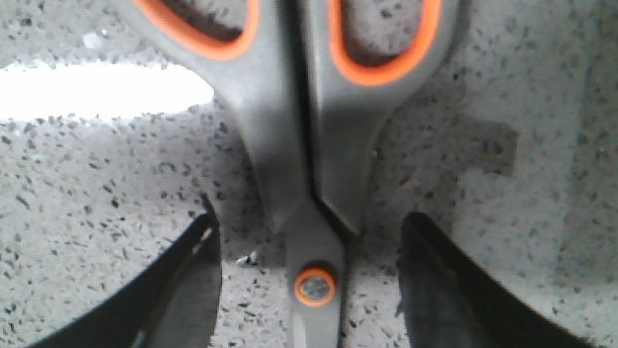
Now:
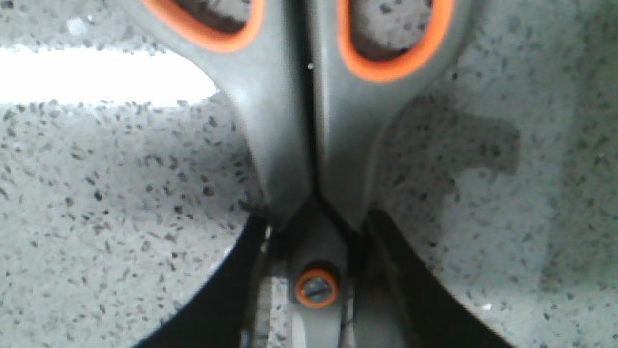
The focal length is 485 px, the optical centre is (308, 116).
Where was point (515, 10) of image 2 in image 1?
[511, 10]
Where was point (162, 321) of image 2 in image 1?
hidden
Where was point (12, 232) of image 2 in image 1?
[33, 241]
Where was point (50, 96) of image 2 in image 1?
[68, 111]
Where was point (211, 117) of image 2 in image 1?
[222, 123]
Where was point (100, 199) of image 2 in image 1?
[117, 206]
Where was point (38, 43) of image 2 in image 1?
[56, 59]
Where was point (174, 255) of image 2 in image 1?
hidden
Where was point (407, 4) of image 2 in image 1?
[406, 8]
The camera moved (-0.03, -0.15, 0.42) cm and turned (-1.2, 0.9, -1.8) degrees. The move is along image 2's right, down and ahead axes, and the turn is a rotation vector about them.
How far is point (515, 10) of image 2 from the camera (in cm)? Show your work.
Match in image 1: (511, 10)
Lens distortion: small
Without the rotation = (511, 10) rotated by (1.2, -0.9, 1.8) degrees = (506, 6)
Parallax in x = 506 - 515 = -9 px, too small to triangulate
Depth by eye ~ 10.8 cm
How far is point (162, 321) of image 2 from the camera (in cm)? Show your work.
Match in image 1: hidden, so can't triangulate
Depth by eye ~ 13.6 cm
